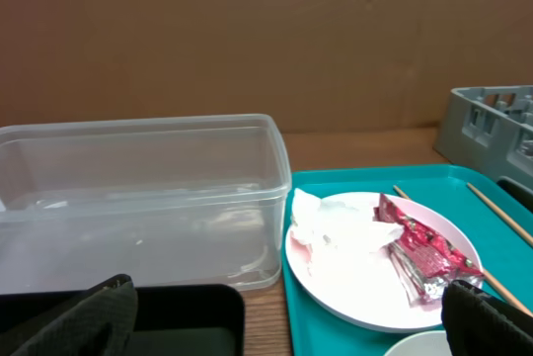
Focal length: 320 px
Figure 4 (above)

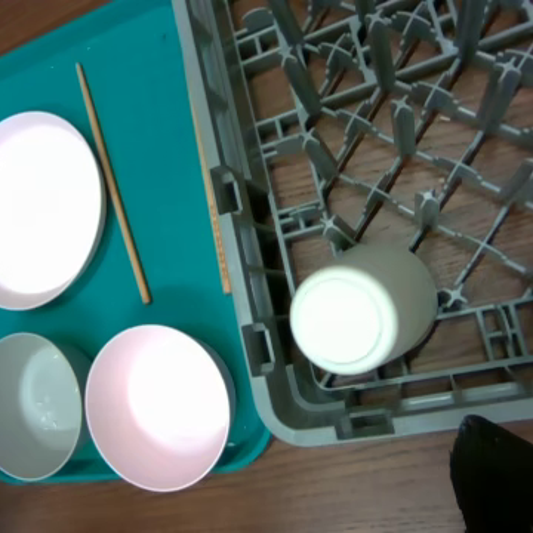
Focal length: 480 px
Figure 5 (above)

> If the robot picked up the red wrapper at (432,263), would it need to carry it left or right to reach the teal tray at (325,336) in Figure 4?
left
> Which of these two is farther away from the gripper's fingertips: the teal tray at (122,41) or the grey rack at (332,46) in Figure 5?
the teal tray
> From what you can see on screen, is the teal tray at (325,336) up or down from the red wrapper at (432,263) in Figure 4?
down
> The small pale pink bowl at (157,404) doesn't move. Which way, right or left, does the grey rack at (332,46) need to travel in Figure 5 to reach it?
left
